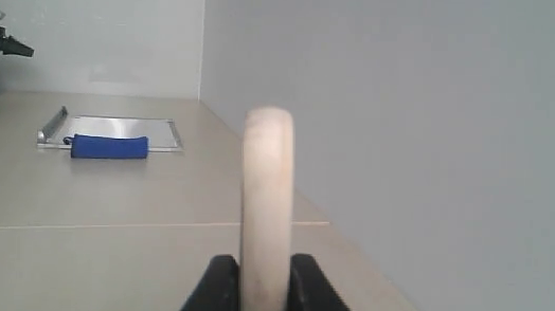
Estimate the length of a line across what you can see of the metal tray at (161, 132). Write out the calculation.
Actual size ≈ 32.8 cm
Edges: (43, 127), (177, 131)
Size in pixels = √((177 − 43)² + (131 − 127)²) = 134 px
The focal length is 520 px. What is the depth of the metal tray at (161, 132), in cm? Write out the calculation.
Distance = focal length × actual size / size in pixels = 520 × 32.8 / 134 = 127.3 cm
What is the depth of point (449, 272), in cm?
50.4
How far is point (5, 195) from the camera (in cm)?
78.7
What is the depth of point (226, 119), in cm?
155.0
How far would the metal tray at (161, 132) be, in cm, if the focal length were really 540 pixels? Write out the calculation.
Distance = focal length × actual size / size in pixels = 540 × 32.8 / 134 = 132.2 cm
